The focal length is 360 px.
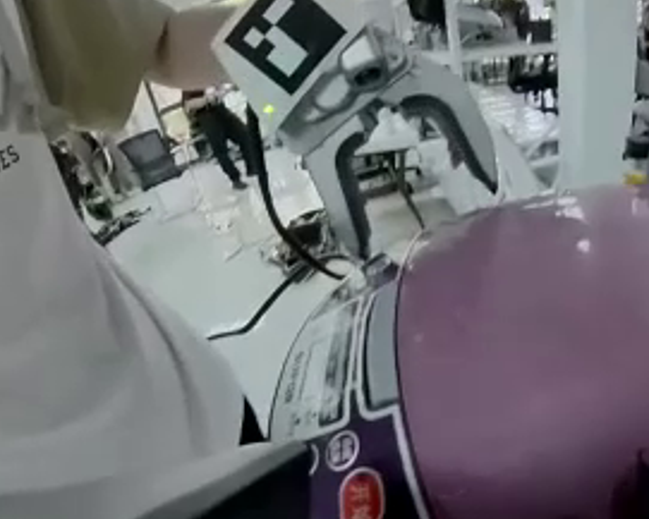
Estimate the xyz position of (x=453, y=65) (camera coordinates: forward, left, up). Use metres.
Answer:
(1.271, -0.458, 0.781)

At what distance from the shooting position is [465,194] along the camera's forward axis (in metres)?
1.974

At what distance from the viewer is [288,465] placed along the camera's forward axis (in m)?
0.083

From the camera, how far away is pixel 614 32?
891 millimetres

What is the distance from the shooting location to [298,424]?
174 millimetres

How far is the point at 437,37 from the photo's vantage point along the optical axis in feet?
5.645

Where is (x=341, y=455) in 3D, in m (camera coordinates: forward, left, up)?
(0.139, -0.003, -0.079)

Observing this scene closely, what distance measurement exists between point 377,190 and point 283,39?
8.130ft

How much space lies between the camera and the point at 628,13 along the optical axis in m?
0.840

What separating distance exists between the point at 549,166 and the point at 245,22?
1.687 m

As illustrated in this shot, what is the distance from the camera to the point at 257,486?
0.239 feet

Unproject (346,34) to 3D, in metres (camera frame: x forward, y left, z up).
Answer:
(0.197, -0.005, 0.130)

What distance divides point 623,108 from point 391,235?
1.544 meters

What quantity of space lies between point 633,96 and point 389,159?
1579 mm

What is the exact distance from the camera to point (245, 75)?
20.9 centimetres

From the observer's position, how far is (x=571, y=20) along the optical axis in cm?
97.6
